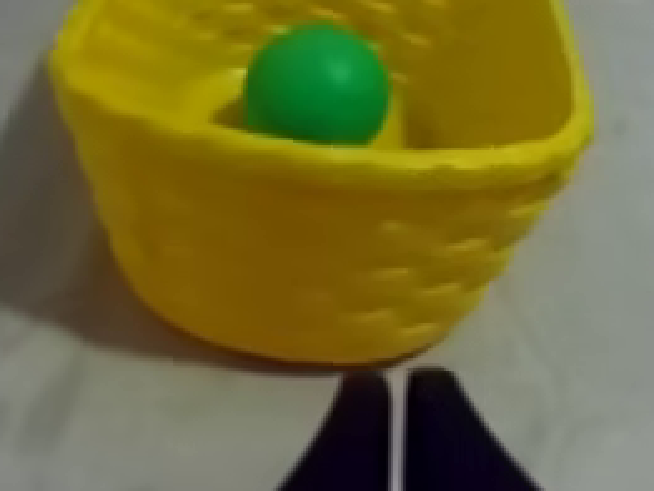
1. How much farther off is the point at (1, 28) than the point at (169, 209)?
It's 215 mm farther away.
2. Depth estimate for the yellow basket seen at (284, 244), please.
The depth is 312 mm.
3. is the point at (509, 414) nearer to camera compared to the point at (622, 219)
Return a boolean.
True
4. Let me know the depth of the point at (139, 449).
That's 333 mm.
